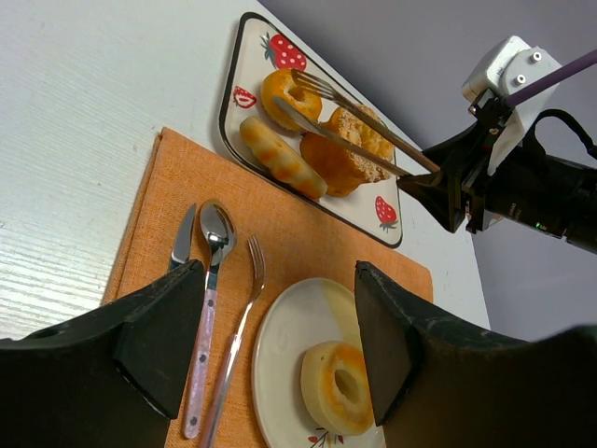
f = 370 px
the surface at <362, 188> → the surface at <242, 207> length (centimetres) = 26.3
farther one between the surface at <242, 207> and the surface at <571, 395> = surface at <242, 207>
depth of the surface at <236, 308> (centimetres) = 34.3
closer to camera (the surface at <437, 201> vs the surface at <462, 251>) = surface at <437, 201>
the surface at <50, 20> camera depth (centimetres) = 31.8
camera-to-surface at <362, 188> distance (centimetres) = 58.7
